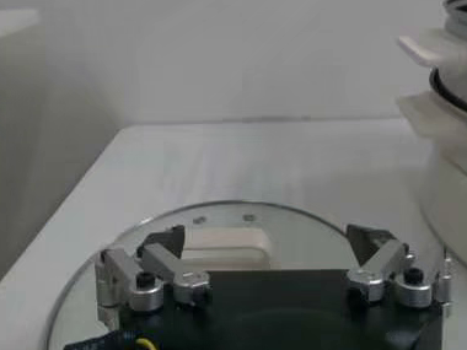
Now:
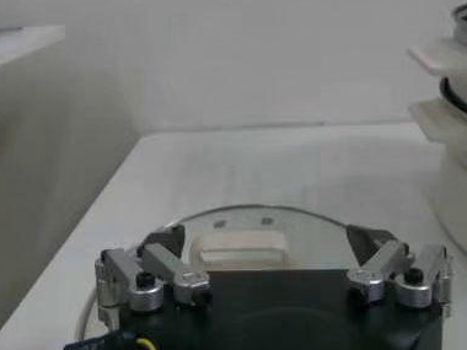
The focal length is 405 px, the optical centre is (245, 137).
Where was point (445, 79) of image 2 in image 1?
[435, 71]
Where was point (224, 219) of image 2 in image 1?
[203, 215]
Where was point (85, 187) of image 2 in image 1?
[61, 181]
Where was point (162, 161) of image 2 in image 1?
[141, 154]
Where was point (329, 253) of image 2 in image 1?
[316, 252]
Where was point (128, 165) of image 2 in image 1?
[105, 158]
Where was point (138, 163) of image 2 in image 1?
[116, 157]
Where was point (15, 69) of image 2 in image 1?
out of view
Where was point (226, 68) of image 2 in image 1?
[210, 59]
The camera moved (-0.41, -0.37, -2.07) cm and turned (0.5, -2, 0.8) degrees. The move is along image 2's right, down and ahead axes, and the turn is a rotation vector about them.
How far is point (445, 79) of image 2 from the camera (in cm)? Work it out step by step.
Same point in image 1: (435, 71)
Lens distortion: small
With the camera's turn undone = (435, 71) rotated by (-0.5, 2, -0.8) degrees = (451, 71)
Parallax in y = 71 − 79 = -8 px, too small to triangulate
Depth by eye ≈ 41.0 cm
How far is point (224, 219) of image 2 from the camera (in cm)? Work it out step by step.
Same point in image 1: (203, 215)
Lens distortion: small
With the camera's turn undone = (203, 215) rotated by (-0.5, 2, -0.8) degrees = (218, 219)
Parallax in x = 218 − 224 = -6 px, too small to triangulate
Depth by eye ≈ 46.7 cm
